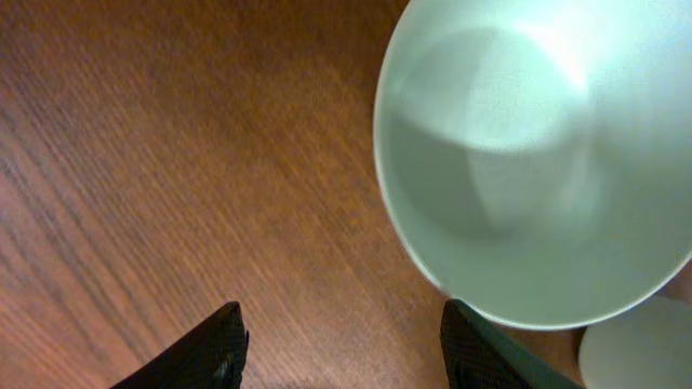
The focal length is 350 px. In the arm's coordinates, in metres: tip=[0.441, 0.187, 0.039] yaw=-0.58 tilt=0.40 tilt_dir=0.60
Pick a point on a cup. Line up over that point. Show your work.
Cup: pixel (534, 113)
Where the gripper would land: (325, 267)
Error right in the picture ~ 0.088 m
Error up in the picture ~ 0.063 m
Picture right, in the arm's axes = (cos(yaw), sin(yaw)) = (cos(-0.58), sin(-0.58)) = (0.836, -0.548)
Picture up, in the arm's axes = (-sin(yaw), cos(yaw)) = (0.548, 0.836)
Move = error right * picture right + error up * picture up = 0.088 * (0.836, -0.548) + 0.063 * (0.548, 0.836) = (0.108, 0.004) m
Goal = tip + move = (0.441, 0.187) + (0.108, 0.004) = (0.549, 0.191) m
Distance to move = sqrt(0.108**2 + 0.004**2) = 0.108 m
Lined up to begin with (within 0.02 m)? 0.108 >= 0.02, so no
